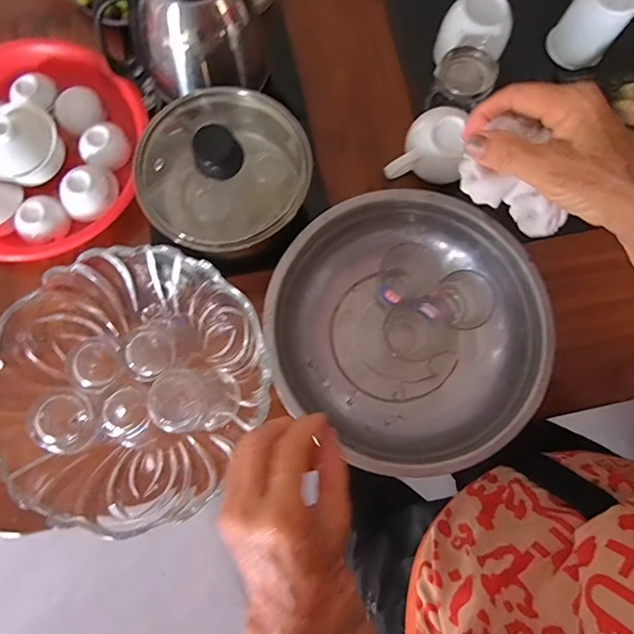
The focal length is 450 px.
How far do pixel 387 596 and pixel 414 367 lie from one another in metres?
0.25

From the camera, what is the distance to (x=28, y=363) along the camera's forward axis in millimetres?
406

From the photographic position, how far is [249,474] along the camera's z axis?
0.862 feet

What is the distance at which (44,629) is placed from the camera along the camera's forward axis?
1131 millimetres

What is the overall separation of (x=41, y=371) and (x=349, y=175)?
0.39 meters

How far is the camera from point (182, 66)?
461mm

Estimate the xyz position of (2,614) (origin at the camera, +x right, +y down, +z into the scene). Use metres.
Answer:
(-0.785, 0.742, 1.115)

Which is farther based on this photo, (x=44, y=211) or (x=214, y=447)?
(x=44, y=211)

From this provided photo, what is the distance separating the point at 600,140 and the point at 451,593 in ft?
1.12

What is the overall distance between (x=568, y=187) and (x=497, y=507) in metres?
0.26

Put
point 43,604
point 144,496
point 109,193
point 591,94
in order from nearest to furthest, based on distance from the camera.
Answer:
point 591,94, point 144,496, point 109,193, point 43,604

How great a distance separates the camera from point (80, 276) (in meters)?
0.41

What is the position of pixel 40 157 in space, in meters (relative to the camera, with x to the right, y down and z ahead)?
(-0.295, -0.170, 0.475)

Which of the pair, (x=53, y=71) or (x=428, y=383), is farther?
(x=53, y=71)

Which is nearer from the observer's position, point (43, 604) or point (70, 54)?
point (70, 54)

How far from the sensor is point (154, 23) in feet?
1.40

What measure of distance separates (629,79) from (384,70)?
0.999 feet

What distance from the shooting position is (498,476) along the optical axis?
0.40 m

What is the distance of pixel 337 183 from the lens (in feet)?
1.76

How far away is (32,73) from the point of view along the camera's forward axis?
50.4 cm

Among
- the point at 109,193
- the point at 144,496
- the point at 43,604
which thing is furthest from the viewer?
the point at 43,604

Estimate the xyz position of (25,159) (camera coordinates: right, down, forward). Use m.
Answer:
(-0.306, -0.165, 0.469)

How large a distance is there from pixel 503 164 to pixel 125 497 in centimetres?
39.9
